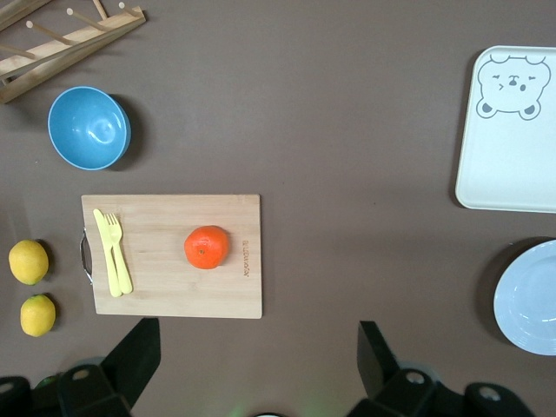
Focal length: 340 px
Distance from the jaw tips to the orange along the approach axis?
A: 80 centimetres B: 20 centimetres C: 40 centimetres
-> C
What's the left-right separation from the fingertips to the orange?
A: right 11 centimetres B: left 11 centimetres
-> B
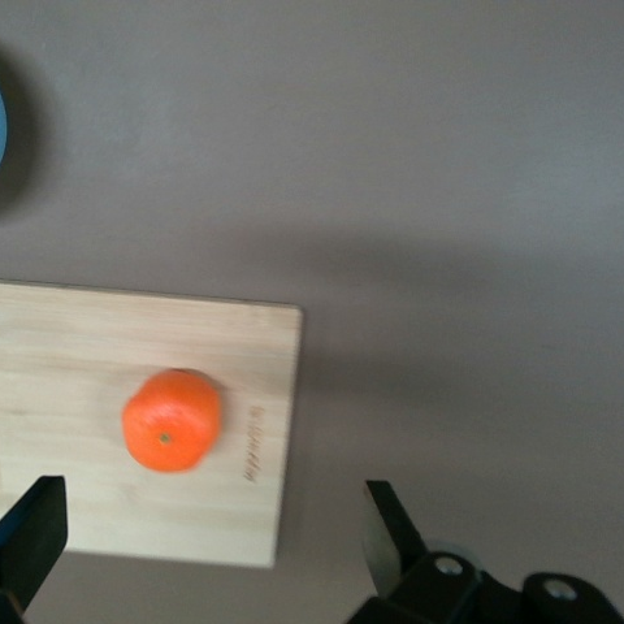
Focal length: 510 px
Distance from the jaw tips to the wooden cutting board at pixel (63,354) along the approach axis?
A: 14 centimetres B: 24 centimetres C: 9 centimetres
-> B
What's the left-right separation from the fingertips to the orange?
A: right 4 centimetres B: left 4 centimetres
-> B
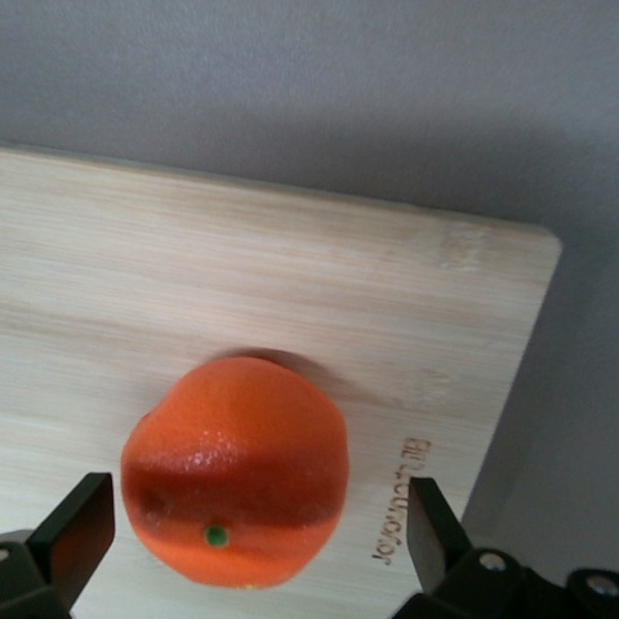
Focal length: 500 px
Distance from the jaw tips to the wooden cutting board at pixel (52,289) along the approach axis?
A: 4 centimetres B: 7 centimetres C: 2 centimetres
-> C
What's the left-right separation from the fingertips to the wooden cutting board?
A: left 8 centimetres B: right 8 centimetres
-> A
